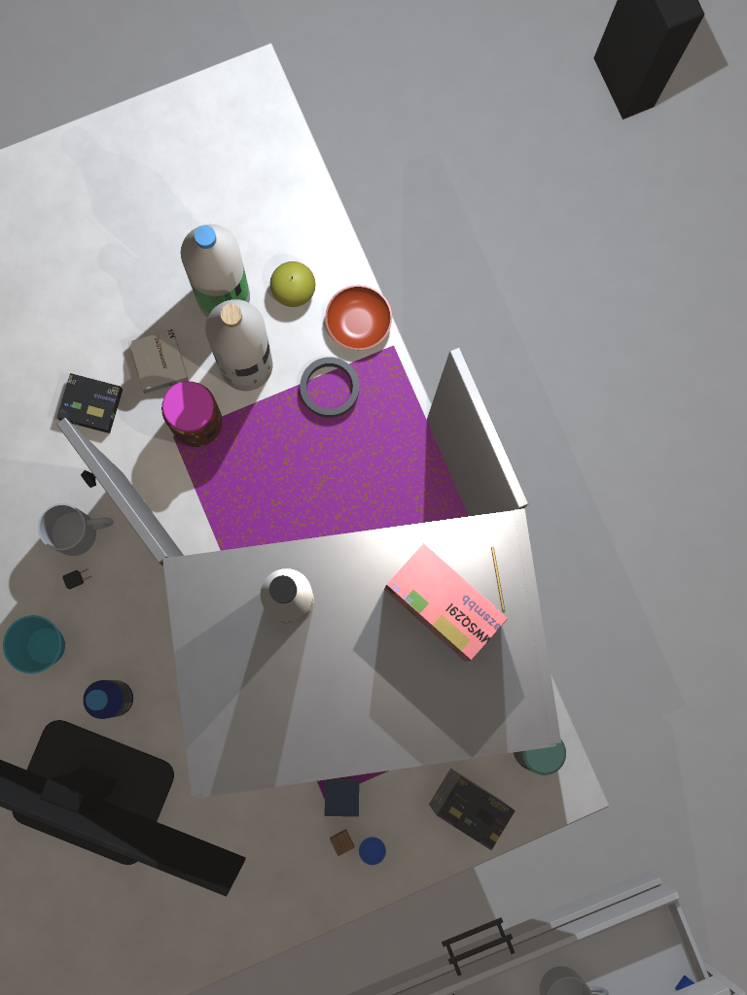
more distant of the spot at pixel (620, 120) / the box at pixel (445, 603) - the spot at pixel (620, 120)
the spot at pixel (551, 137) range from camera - 325 cm
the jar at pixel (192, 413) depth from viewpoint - 207 cm
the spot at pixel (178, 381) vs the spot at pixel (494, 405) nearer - the spot at pixel (178, 381)
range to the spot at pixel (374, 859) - 208 cm
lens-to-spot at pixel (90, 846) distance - 210 cm
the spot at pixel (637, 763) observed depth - 306 cm
